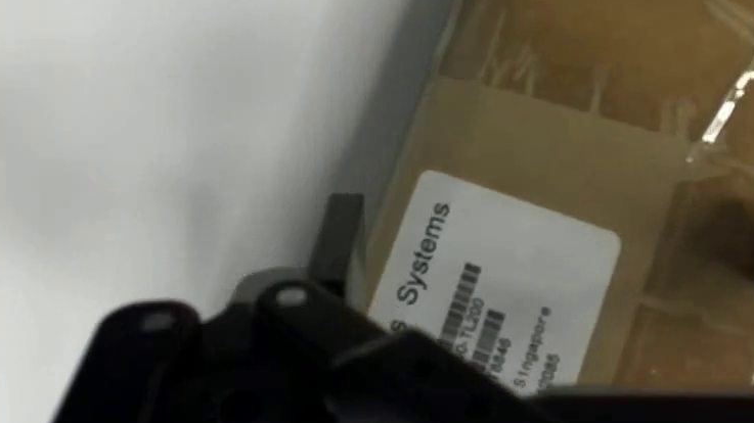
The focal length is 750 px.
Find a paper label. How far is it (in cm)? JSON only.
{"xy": [499, 269], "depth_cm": 17.5}
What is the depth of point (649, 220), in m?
0.169
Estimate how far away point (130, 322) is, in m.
0.106
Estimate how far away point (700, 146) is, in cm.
16.9
